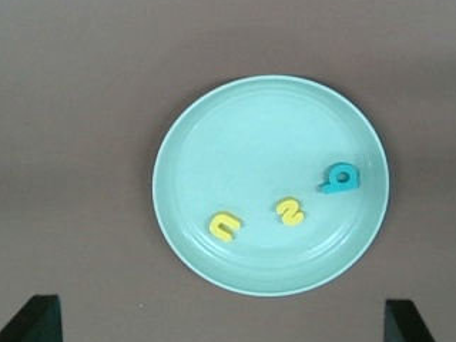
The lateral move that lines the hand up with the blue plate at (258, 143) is 9 mm to the right.
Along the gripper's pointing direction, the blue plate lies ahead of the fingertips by 311 mm.
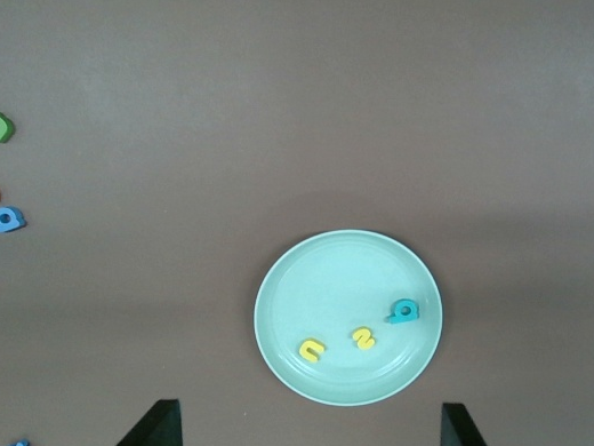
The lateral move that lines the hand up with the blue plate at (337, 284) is 6 mm to the right.
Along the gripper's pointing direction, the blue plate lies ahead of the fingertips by 314 mm.
